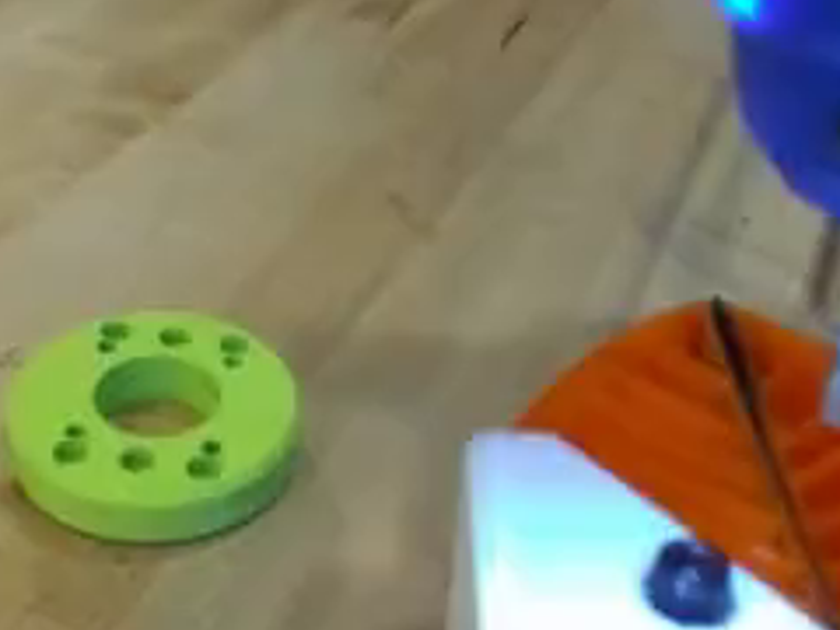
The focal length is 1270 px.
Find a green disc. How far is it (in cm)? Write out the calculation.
Location: (148, 484)
Endpoints: (8, 427), (295, 427)
Apparent size = 295 - 8 = 287 px
Real size ≈ 8.3 cm
Depth = focal length · real size / apparent size = 1270 · 8.3 / 287 = 36.7 cm
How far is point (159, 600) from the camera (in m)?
0.348
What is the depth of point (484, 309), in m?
0.475
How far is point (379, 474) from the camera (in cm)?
39.7
